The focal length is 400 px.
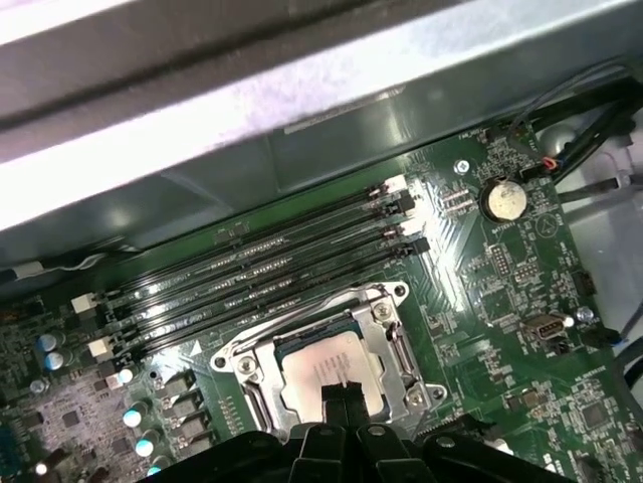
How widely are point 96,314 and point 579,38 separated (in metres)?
0.202

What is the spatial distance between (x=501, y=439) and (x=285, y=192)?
158 mm

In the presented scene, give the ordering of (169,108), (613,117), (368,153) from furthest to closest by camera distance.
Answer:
1. (613,117)
2. (368,153)
3. (169,108)

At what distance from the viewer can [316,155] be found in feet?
0.435

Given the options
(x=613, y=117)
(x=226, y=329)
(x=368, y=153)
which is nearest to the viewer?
(x=368, y=153)

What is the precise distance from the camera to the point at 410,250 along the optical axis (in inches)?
7.59

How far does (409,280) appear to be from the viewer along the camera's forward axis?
0.654 ft

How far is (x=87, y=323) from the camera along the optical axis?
0.562 ft

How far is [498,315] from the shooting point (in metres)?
0.203

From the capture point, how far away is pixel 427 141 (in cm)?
19.7

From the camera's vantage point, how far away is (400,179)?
0.592 feet

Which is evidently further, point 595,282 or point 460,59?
point 595,282

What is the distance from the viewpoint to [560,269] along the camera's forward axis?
0.206m

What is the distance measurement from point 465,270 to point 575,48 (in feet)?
0.356

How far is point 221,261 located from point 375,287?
7.5 cm

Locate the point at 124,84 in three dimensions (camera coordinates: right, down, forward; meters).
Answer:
(-0.022, -0.018, 0.044)

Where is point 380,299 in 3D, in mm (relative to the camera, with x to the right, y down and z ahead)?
(29, 26, 194)

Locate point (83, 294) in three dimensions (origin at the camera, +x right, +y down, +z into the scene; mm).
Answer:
(-112, 23, 187)

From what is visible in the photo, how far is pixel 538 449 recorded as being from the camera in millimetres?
205

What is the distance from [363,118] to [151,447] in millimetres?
173

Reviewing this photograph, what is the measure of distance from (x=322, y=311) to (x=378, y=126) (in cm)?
10.0

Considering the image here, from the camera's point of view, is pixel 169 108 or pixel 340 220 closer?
pixel 169 108
